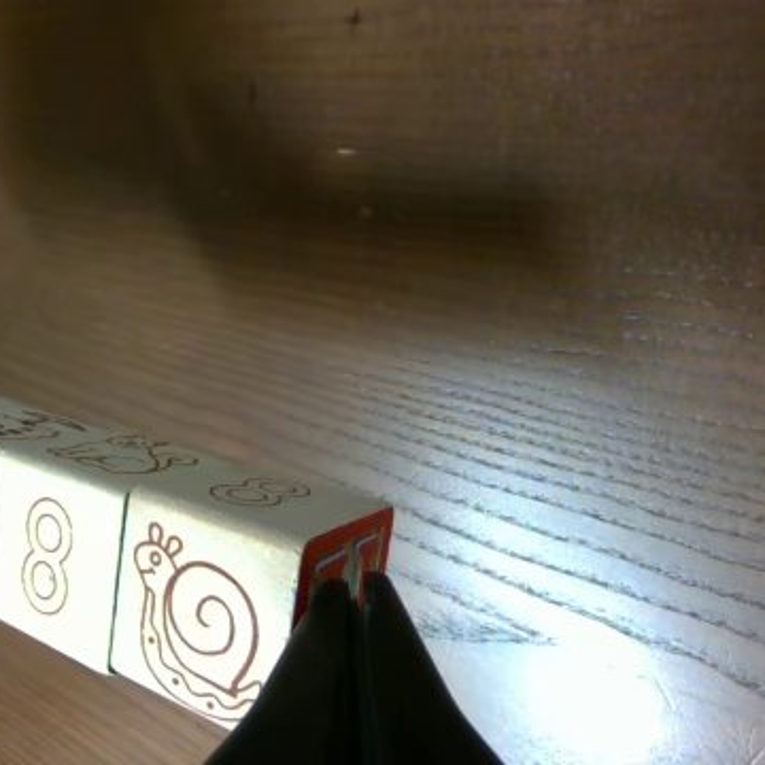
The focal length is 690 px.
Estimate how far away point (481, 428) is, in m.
0.188
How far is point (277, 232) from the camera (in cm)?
21.1
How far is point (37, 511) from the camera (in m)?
0.118
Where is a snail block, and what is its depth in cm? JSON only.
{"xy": [124, 542], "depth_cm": 11.0}
